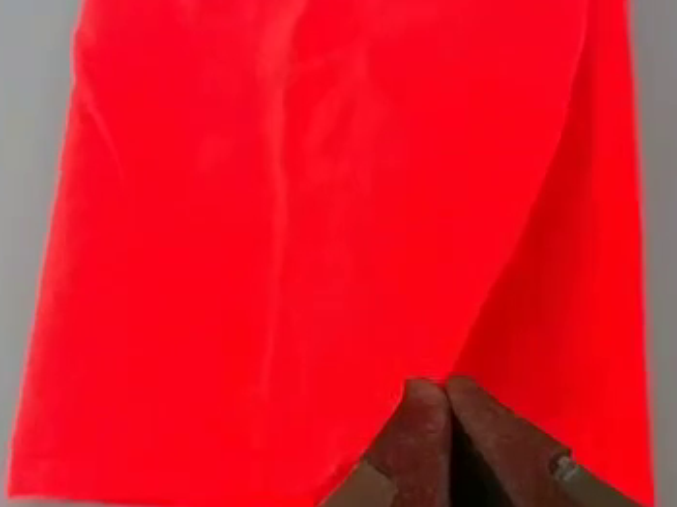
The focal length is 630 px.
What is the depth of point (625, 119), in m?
0.240
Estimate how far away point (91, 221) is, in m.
0.251
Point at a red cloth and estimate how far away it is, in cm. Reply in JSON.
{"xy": [333, 51], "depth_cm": 25.4}
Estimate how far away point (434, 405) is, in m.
0.092
